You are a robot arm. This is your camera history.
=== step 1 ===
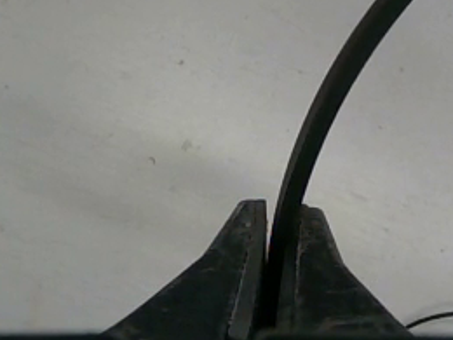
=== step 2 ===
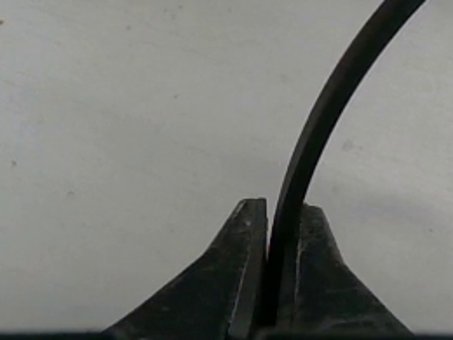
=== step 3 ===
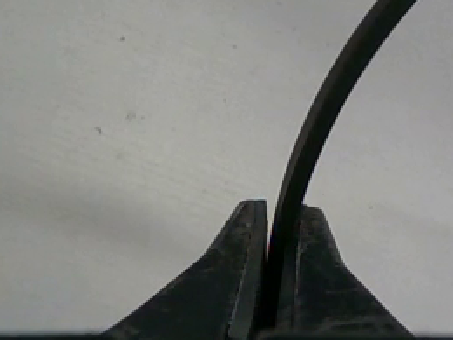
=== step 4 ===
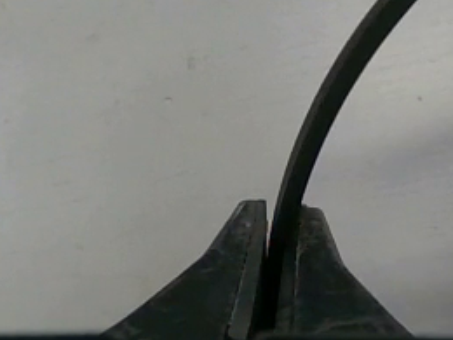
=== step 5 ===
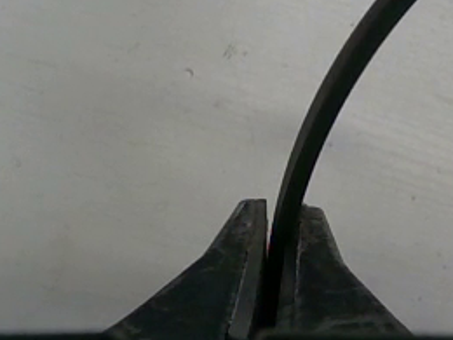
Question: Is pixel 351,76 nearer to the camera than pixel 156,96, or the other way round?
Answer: pixel 351,76

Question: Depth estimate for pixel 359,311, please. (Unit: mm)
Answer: 87

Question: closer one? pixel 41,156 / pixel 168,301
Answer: pixel 168,301

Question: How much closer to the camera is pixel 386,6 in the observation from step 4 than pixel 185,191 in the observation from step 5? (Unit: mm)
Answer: 186

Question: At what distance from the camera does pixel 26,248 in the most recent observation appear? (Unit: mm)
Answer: 290

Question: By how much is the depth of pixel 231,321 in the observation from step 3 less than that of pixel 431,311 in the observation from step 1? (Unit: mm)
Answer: 310

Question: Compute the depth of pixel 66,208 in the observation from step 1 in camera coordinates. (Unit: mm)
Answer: 356

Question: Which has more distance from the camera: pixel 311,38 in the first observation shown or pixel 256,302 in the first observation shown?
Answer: pixel 311,38 in the first observation shown

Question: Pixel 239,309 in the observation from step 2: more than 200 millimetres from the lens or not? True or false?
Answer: False

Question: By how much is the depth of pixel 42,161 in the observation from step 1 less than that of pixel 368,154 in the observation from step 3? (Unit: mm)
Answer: 90

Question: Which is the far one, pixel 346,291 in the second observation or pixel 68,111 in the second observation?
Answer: pixel 68,111 in the second observation

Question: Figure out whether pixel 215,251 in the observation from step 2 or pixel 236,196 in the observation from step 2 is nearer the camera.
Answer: pixel 215,251 in the observation from step 2

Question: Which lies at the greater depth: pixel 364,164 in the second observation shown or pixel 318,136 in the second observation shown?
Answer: pixel 364,164 in the second observation shown

